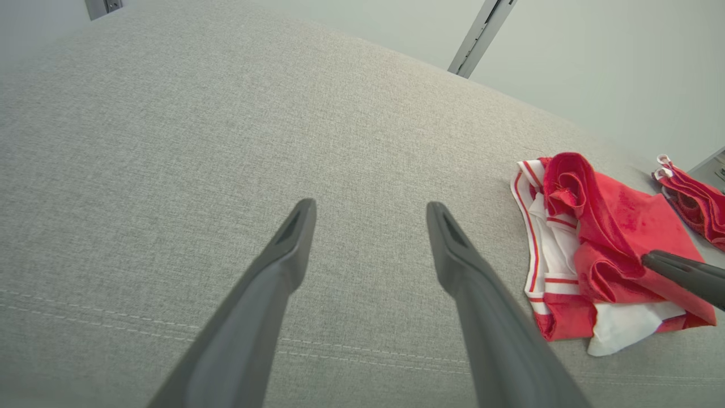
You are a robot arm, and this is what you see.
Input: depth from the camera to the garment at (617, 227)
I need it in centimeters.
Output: 21.6 cm
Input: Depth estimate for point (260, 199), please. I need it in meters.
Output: 0.203 m
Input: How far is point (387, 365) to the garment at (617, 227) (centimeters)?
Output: 21.2 cm
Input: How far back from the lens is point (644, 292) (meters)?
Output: 0.238 m
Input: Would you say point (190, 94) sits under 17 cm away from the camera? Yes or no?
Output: no
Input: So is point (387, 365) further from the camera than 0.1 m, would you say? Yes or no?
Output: yes
